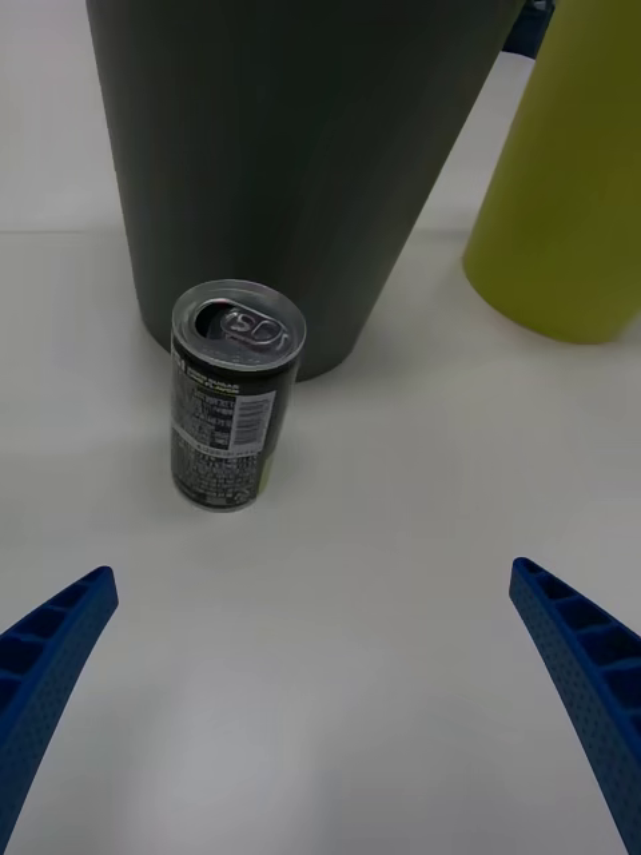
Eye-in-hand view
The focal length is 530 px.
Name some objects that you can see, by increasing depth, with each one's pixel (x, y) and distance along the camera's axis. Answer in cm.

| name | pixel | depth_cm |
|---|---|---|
| black soda can | [237, 346] | 20.1 |
| dark gray trash bin | [297, 148] | 21.0 |

